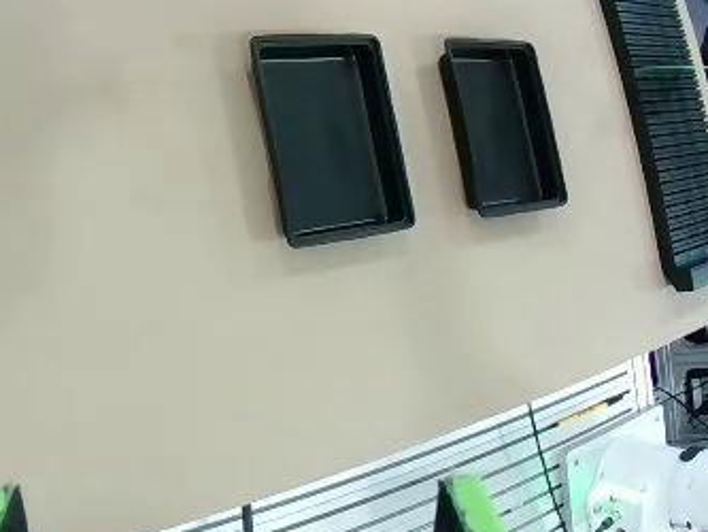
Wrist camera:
1. The trays at 332,137 is how far from the camera in m? Answer in JSON.
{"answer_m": 0.714}
2. I need to know: is the spot at pixel 283,124 over 1 meter from the camera? Answer in JSON.
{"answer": false}
3. How far is the spot at pixel 668,411 from where the picture was taken in m? Answer in JSON.
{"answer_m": 2.318}
4. If you stretched a string from the trays at 332,137 straight to the spot at pixel 62,481, how long would it be in m? Answer in JSON.
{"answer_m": 0.391}
5. What depth would a depth sensor at the camera report for the spot at pixel 354,243 in m? Answer in JSON.
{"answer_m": 0.717}
6. So how far away from us is the spot at pixel 128,475 in this picture in m? Answer in JSON.
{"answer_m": 0.578}
7. Check: the spot at pixel 88,337 nearer than 0.81 meters to camera? Answer in JSON.
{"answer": true}
8. depth from camera for the spot at pixel 62,481
Report lengths in m. Answer in JSON.
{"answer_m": 0.547}
